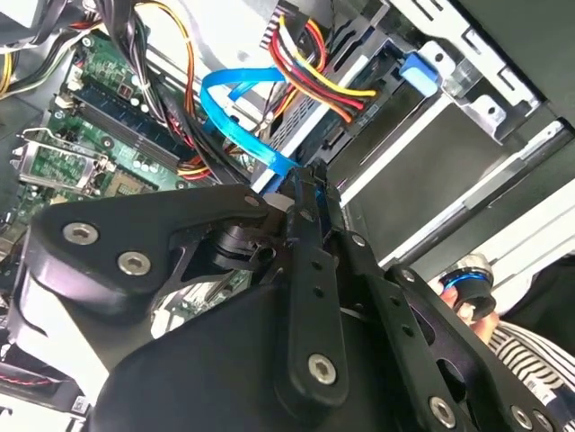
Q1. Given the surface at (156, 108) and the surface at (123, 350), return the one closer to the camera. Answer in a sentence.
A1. The closer one is the surface at (123, 350).

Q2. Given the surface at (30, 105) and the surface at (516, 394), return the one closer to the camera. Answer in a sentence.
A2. The closer one is the surface at (516, 394).

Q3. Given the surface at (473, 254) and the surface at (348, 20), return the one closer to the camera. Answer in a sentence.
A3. The closer one is the surface at (348, 20).

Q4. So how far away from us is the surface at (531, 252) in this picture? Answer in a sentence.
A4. Its depth is about 41.5 centimetres.

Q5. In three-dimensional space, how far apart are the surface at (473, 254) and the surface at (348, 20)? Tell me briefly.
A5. roughly 31.1 centimetres

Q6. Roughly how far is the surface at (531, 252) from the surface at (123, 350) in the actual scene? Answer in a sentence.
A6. The distance is about 47.4 centimetres.

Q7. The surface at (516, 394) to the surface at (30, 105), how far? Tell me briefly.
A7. About 38.5 centimetres.

